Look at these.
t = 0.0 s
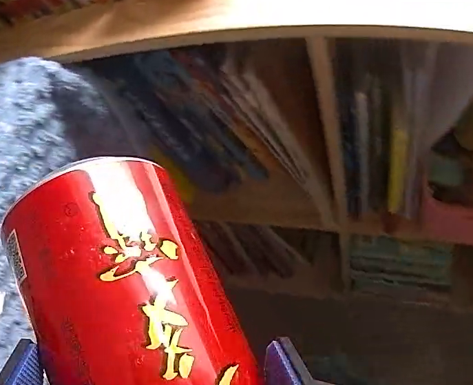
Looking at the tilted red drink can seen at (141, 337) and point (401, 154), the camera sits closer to the tilted red drink can seen at (141, 337).
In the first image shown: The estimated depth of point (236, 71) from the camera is 40.9 centimetres.
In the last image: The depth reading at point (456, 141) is 52.1 centimetres.
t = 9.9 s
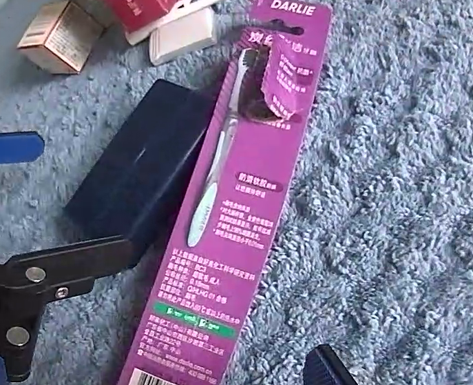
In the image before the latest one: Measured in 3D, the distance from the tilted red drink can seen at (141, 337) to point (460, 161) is 53.3 centimetres.
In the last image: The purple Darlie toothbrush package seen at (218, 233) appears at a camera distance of 17.7 centimetres.
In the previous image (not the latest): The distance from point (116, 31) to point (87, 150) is 12.3 centimetres.
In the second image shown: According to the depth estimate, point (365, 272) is 15.9 centimetres from the camera.
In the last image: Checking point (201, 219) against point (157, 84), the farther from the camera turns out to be point (157, 84).
